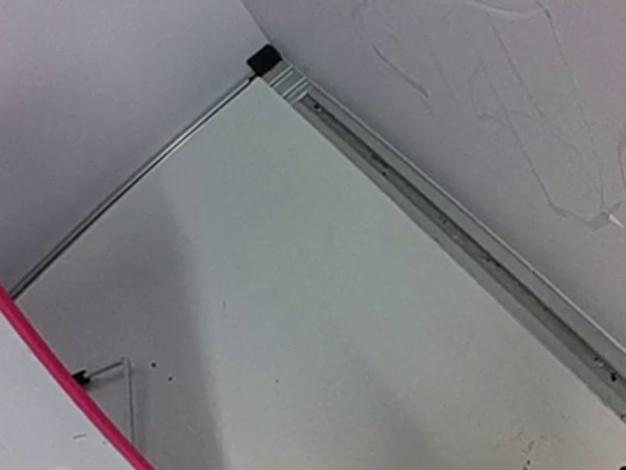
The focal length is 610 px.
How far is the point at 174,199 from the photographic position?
525 mm

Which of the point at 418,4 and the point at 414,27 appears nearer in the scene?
the point at 418,4

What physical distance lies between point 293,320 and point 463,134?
0.561 feet

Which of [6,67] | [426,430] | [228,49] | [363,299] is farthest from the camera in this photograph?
[228,49]

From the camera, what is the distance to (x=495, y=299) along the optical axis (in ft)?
1.098

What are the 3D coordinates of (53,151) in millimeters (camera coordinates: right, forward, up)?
(-256, 556, 79)

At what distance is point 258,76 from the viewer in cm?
60.4

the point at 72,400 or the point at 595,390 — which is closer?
the point at 72,400

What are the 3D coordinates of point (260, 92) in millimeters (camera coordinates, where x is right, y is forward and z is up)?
(-50, 550, 132)

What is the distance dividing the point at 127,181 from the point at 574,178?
0.487 m

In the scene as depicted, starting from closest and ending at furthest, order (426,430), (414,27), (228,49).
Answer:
1. (414,27)
2. (426,430)
3. (228,49)

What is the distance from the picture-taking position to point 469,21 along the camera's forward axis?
0.685ft

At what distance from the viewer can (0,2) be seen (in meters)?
0.453

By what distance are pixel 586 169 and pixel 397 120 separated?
0.179 m

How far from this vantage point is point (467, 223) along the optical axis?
0.366 meters

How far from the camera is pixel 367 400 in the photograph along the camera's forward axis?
33.9cm

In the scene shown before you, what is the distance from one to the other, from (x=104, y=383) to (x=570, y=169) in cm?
37.6

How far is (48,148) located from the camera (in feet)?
1.810

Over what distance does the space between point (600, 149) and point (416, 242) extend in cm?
19.8

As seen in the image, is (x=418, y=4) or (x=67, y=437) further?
(x=67, y=437)

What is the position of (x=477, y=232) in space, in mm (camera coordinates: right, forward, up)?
(100, 359, 1)

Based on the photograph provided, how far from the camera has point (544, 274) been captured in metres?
0.315

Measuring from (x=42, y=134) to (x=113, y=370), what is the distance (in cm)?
24.6
